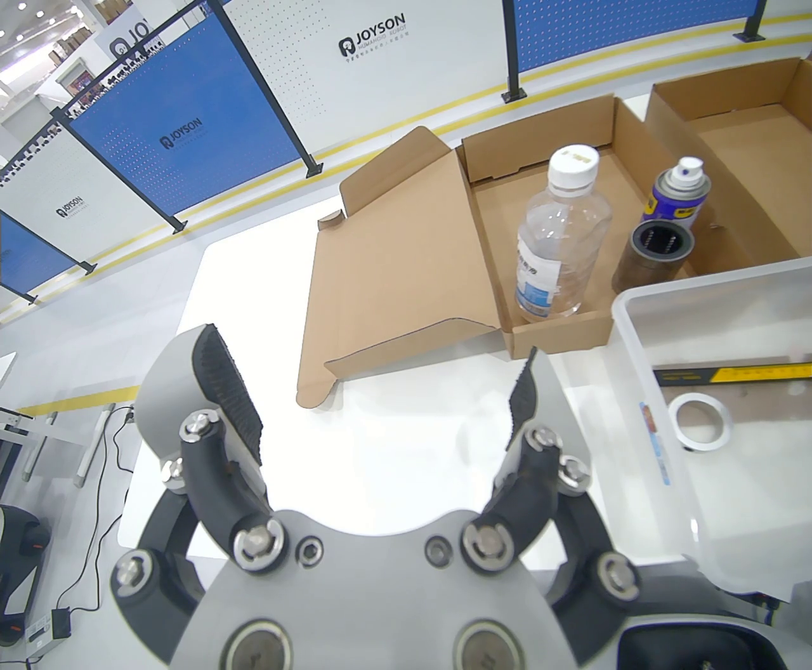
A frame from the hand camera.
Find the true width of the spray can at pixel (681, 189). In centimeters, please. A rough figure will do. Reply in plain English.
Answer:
The spray can at pixel (681, 189) measures 4 cm across.
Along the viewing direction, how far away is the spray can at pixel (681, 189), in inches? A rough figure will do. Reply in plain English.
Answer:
The z-distance from the camera to the spray can at pixel (681, 189) is 10 in.
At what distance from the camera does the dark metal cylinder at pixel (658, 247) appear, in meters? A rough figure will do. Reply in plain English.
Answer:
The camera sees the dark metal cylinder at pixel (658, 247) at a depth of 0.28 m.
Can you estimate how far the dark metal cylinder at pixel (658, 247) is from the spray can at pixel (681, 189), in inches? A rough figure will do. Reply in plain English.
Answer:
As the crow flies, the spray can at pixel (681, 189) to the dark metal cylinder at pixel (658, 247) is 2 in.
